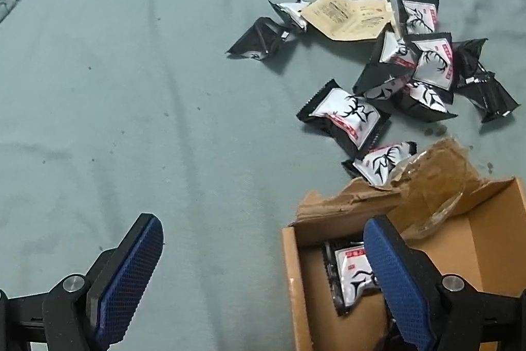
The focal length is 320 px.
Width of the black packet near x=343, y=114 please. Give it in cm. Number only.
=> 4.2
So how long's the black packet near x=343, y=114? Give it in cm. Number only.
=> 6.8
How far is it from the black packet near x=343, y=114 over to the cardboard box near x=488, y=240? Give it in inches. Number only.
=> 6.5
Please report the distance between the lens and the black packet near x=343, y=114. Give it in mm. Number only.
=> 262
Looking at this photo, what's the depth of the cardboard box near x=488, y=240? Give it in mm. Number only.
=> 195
